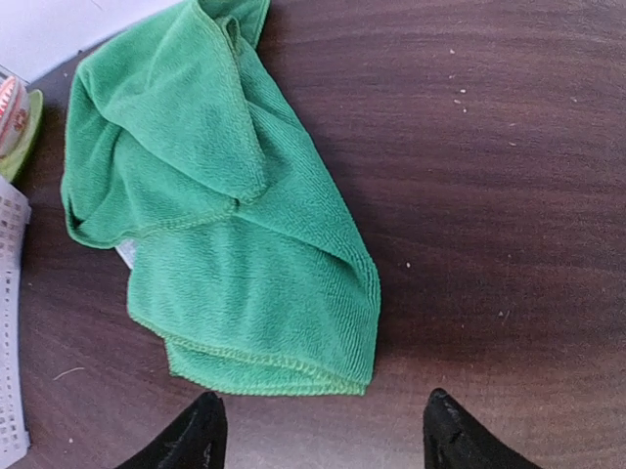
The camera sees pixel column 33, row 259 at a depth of 24 cm.
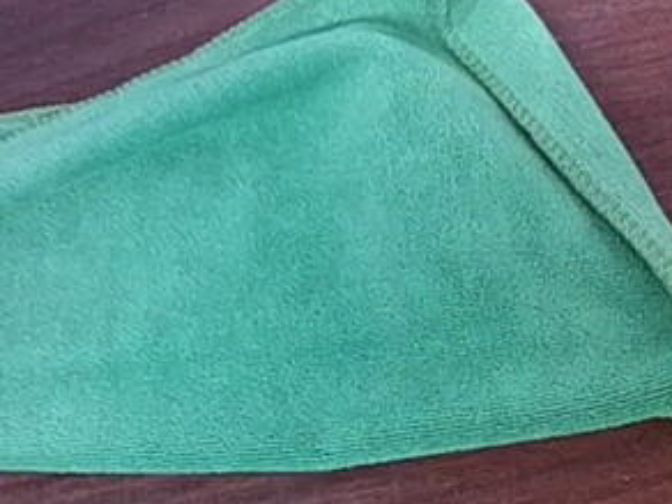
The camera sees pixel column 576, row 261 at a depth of 21 cm.
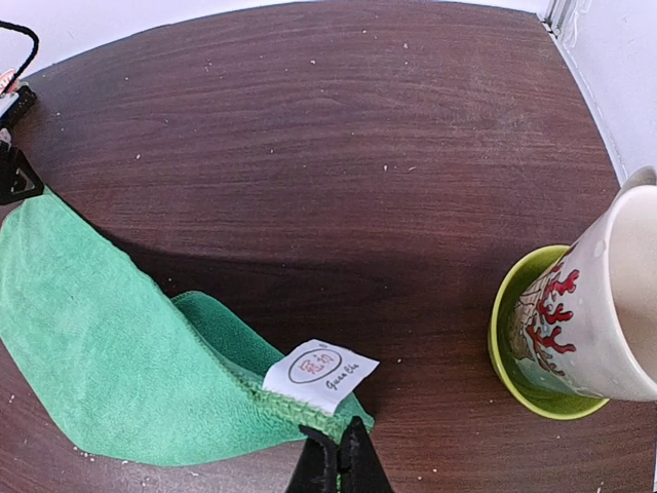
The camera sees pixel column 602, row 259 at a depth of 10 cm.
